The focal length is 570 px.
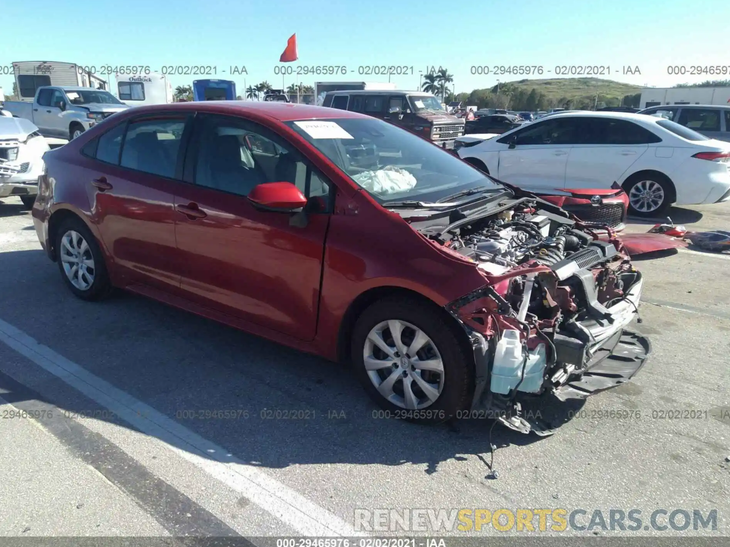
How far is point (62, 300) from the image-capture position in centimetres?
516

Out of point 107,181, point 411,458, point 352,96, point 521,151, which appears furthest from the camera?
point 352,96

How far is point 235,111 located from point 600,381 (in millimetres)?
2982

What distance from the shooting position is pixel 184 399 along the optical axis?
3.60m

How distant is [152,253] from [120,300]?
1.09 metres

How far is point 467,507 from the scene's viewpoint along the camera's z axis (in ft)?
8.89

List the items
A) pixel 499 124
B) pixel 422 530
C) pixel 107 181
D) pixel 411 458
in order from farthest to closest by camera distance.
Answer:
pixel 499 124
pixel 107 181
pixel 411 458
pixel 422 530

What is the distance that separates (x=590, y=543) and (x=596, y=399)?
130 centimetres

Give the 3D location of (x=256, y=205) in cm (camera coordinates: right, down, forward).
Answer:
(-68, -43, 358)

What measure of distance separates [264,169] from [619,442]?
2.73 metres

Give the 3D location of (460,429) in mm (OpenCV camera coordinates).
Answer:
(553, 903, 3319)

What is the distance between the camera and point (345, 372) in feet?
13.1

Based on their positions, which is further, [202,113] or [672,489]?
[202,113]

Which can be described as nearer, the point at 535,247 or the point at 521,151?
the point at 535,247

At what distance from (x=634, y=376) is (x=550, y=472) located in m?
1.30

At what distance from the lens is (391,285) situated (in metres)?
3.18

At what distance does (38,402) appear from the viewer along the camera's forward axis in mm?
3538

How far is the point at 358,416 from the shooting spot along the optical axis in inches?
135

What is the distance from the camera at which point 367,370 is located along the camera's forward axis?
3.41 meters

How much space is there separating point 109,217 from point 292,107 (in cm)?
174

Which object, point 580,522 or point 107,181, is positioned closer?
point 580,522

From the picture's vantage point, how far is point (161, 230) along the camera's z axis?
4257mm

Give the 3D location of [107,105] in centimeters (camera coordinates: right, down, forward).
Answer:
(-780, -509, 1734)
